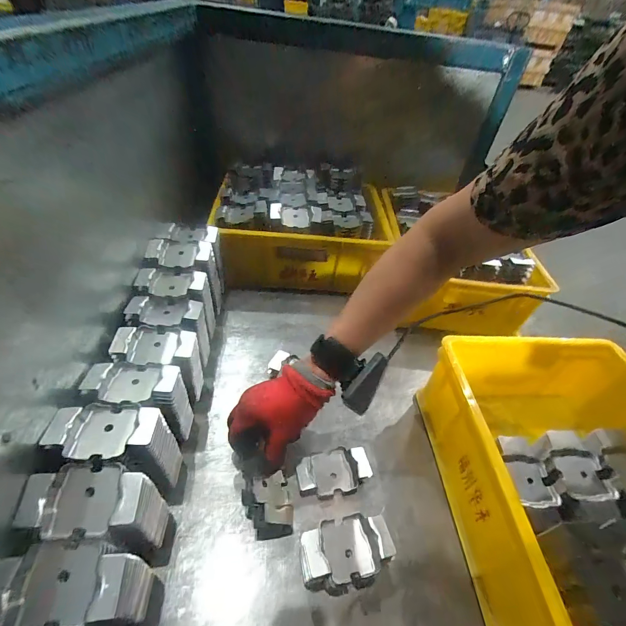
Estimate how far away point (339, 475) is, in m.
0.41
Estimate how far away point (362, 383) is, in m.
0.38
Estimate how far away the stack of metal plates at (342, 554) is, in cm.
35.0
